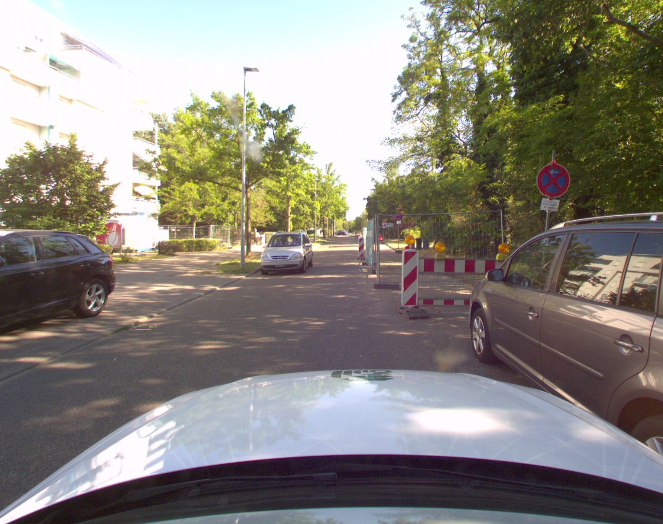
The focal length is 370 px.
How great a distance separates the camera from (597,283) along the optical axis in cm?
234

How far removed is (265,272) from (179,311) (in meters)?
7.13

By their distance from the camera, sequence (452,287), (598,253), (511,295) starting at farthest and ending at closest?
(452,287) → (511,295) → (598,253)

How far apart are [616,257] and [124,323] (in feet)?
23.9

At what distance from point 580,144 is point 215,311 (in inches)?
304

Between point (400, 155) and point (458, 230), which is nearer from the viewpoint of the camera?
point (458, 230)

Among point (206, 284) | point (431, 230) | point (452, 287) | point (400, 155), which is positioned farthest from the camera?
point (400, 155)

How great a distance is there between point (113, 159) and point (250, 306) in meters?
31.1

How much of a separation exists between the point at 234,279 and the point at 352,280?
404 centimetres

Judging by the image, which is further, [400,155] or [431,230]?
[400,155]

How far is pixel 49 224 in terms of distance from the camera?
587 inches

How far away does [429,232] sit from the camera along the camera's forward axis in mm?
24403

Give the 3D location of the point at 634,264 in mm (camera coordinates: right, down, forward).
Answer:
(1806, 13, 2095)

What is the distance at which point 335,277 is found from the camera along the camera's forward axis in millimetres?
12532

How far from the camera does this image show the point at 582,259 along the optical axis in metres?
2.61

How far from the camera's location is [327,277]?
41.2 feet

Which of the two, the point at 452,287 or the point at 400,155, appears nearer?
the point at 452,287

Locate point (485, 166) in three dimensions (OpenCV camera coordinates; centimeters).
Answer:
(646, -391, 1479)

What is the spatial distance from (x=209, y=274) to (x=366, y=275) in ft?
19.3

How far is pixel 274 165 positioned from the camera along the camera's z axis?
2138 centimetres

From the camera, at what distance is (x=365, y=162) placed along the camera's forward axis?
80.0 feet

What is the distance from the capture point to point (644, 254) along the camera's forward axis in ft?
6.70

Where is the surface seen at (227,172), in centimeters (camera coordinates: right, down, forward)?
(-542, -468, 1963)
